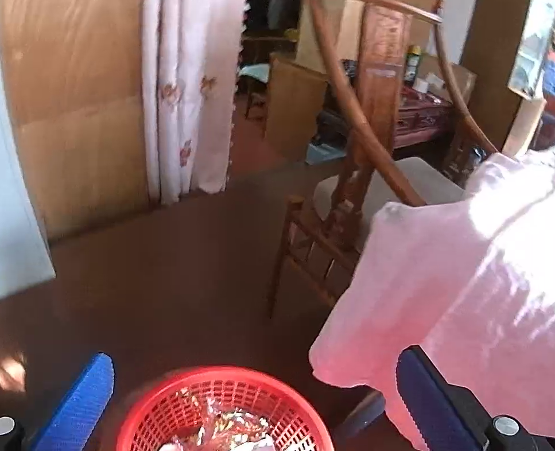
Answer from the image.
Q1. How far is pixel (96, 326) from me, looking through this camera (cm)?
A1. 97.2

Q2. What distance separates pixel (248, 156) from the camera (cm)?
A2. 214.1

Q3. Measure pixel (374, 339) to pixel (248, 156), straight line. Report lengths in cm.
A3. 188.7

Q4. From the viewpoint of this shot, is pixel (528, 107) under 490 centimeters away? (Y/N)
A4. Y

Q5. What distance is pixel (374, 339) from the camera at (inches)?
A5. 14.0

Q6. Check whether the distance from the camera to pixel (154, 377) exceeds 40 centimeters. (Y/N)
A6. Y

